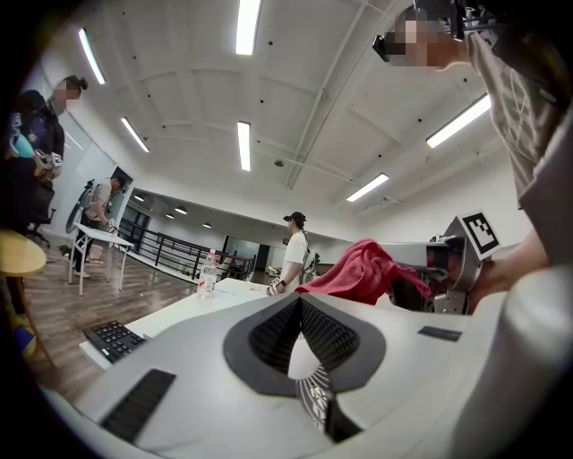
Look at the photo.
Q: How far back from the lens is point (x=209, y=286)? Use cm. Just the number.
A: 66.2
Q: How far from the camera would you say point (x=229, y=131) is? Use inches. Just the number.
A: 100.2
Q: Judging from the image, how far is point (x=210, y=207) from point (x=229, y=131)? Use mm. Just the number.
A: 2002
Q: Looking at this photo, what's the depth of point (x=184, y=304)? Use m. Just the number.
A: 0.472
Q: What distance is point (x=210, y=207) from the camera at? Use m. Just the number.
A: 3.276
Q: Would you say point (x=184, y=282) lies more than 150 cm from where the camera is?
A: yes
